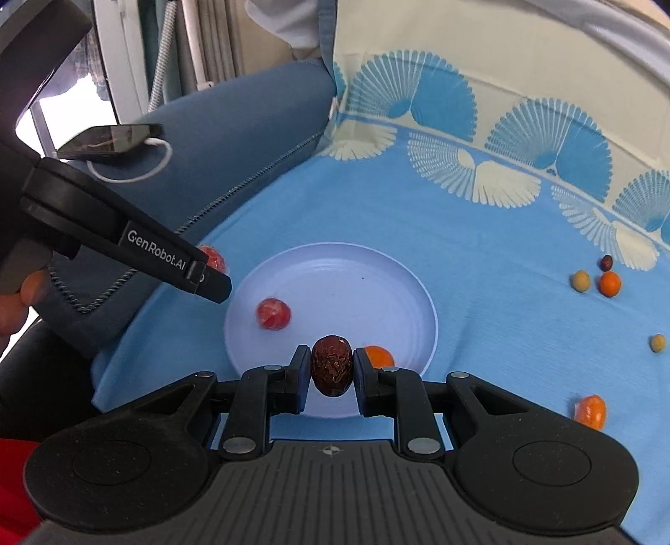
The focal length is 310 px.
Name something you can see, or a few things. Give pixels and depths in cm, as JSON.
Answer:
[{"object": "upright wrinkled brown date", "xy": [332, 365], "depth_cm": 12.7}, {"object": "pale blue round plate", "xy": [377, 277], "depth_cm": 33.4}]

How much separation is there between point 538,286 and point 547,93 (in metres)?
0.37

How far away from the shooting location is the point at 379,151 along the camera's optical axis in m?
0.56

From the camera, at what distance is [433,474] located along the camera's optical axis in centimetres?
4.8

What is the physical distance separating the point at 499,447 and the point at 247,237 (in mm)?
373

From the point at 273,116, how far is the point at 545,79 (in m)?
0.49

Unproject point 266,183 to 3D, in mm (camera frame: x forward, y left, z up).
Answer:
(469, 104, 153)

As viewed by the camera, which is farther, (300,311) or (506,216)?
(506,216)

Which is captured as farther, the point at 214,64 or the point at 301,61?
the point at 214,64

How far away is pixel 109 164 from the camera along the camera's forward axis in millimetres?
258

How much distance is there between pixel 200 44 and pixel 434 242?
759 mm

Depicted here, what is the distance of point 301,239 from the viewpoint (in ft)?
1.29

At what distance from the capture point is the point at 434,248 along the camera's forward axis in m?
0.38

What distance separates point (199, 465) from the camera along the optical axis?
0.05 meters

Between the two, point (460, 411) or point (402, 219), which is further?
point (402, 219)

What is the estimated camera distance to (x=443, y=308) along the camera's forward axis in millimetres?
317

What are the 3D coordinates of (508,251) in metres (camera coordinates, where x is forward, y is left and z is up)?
(0.371, -0.235, 0.039)

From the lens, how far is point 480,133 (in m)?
0.49
